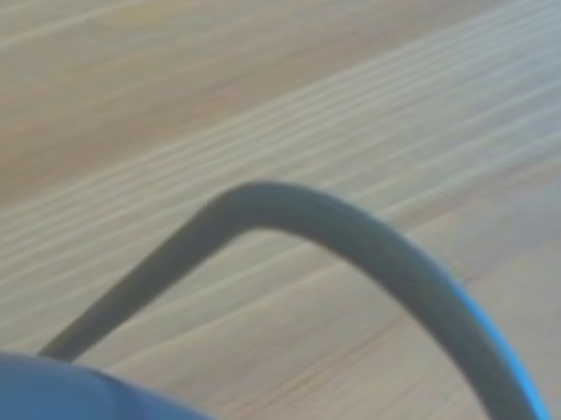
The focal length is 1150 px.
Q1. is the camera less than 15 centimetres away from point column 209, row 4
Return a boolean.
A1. false

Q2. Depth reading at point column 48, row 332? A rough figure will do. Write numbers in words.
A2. twenty-three centimetres

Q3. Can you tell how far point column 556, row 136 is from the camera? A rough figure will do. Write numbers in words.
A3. thirty centimetres

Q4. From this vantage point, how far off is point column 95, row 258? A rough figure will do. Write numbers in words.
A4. twenty-four centimetres

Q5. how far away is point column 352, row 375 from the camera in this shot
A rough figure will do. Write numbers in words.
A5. twenty-five centimetres

